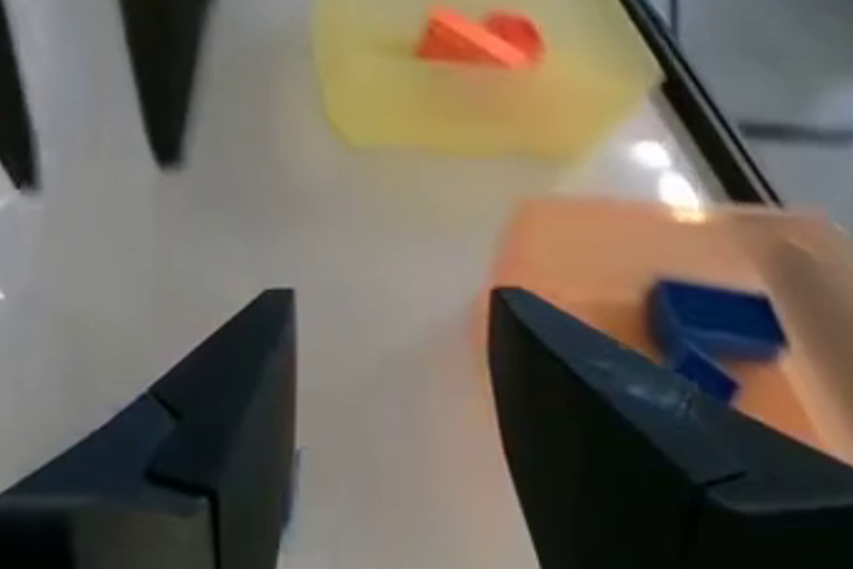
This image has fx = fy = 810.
Give me the depth of the orange tray. Round it. Say it as you would aloud.
Sixteen inches

Can you estimate how far the orange block seen at 482,41 is from the blue block seen at 714,323? Round it. Say it as you would aloud.
Eight inches

